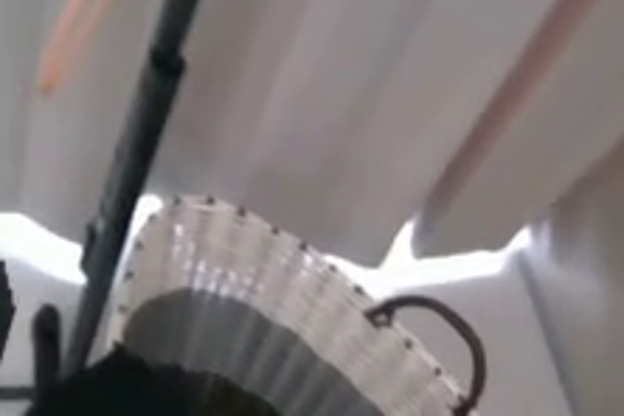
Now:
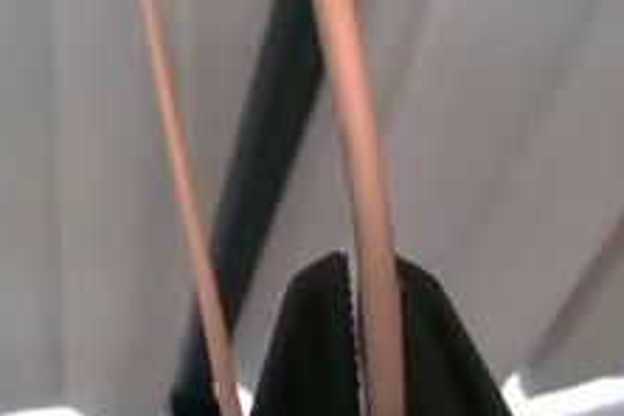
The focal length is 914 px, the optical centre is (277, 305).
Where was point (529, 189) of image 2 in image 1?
[429, 43]
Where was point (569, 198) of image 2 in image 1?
[460, 57]
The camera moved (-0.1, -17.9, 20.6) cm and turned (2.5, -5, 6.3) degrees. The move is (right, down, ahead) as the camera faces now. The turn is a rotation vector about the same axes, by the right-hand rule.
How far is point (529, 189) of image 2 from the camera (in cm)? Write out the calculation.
Same point in image 1: (429, 43)
Lens distortion: small
Without the rotation = (429, 43) rotated by (-2.5, 5, -6.3) degrees = (482, 62)
Disparity in y = 62 - 189 = -127 px
Pixels from centre = 62 - 305 = -243 px
Depth = (focal length * move down - pixels from centre * move ahead) / disparity = (914 * (-17.9) - (-243) * 20.6) / (-127) = (-16360.6 - (-5005.8)) / (-127) = -11354.8 / (-127) = 89.4 cm
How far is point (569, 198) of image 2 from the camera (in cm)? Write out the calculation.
Same point in image 1: (460, 57)
Lens distortion: small
Without the rotation = (460, 57) rotated by (-2.5, 5, -6.3) degrees = (515, 72)
Disparity in y = 72 - 198 = -126 px
Pixels from centre = 72 - 305 = -233 px
Depth = (focal length * move down - pixels from centre * move ahead) / disparity = (914 * (-17.9) - (-233) * 20.6) / (-126) = (-16360.6 - (-4799.8)) / (-126) = -11560.8 / (-126) = 91.8 cm
